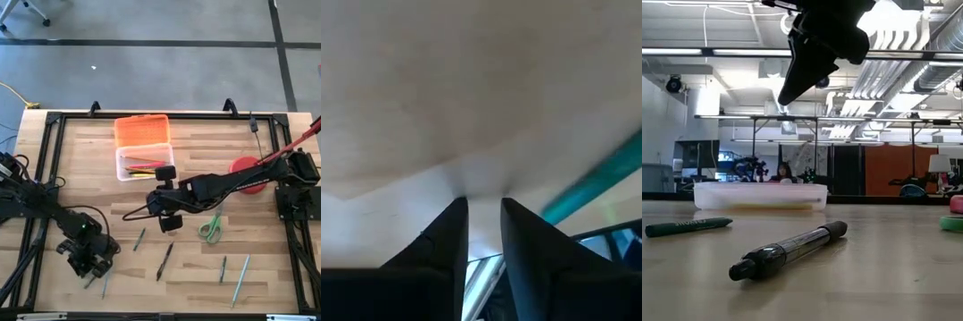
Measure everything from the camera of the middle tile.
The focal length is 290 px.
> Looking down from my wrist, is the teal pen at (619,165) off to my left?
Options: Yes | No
No
